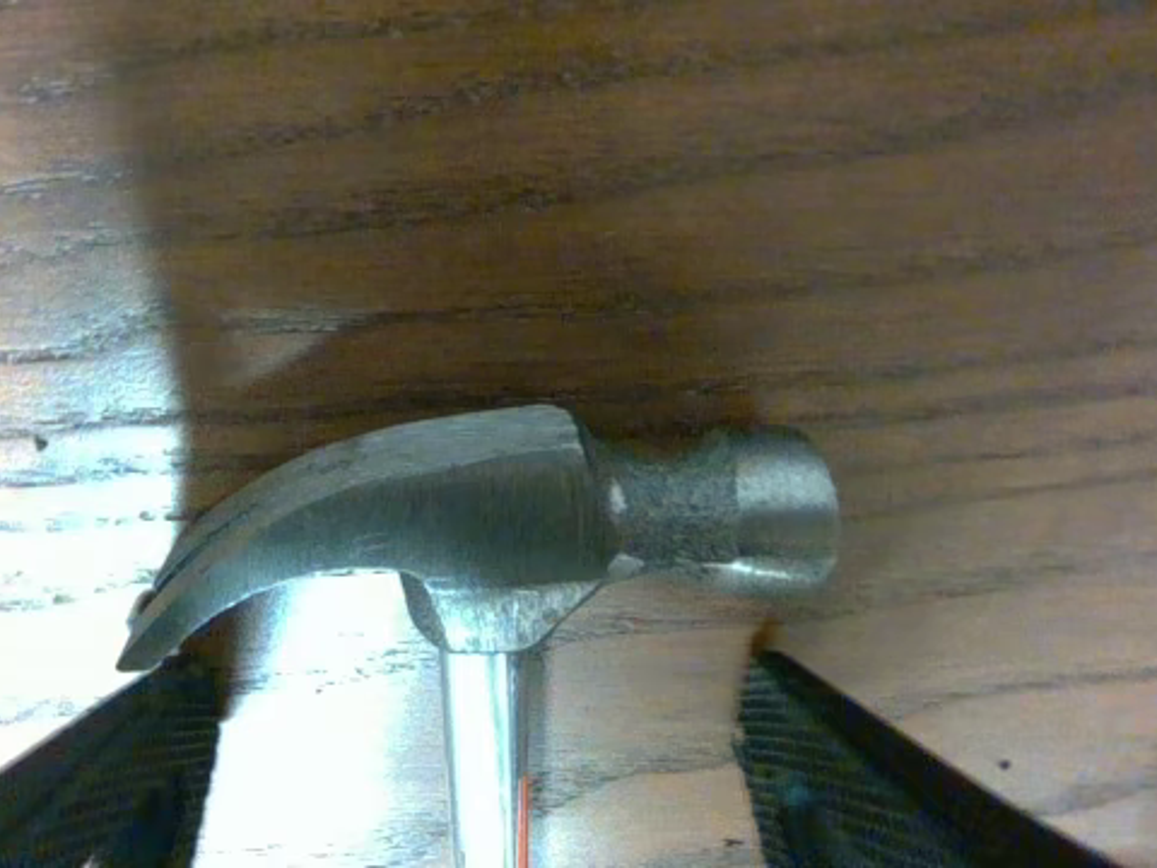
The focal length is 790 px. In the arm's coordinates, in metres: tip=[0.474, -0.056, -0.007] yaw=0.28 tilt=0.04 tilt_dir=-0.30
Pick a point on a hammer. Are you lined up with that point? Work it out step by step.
Hammer: pixel (514, 514)
Going straight down, the gripper lands at: (470, 718)
Gap right in the image: about 0.004 m
Gap up in the image: about 0.036 m
Image right, in the arm's axes = (cos(yaw), sin(yaw)) = (cos(0.28), sin(0.28)) = (0.961, 0.276)
Image up, in the arm's axes = (-sin(yaw), cos(yaw)) = (-0.276, 0.961)
Move = gap right * image right + gap up * image up = 0.004 * (0.961, 0.276) + 0.036 * (-0.276, 0.961) = (-0.006, 0.036) m
Goal = tip + move = (0.474, -0.056) + (-0.006, 0.036) = (0.468, -0.020) m
Distance to move = sqrt((-0.006)^2 + 0.036^2) = 0.036 m
Lined up (within 0.02 m)? 0.036 >= 0.02, so no
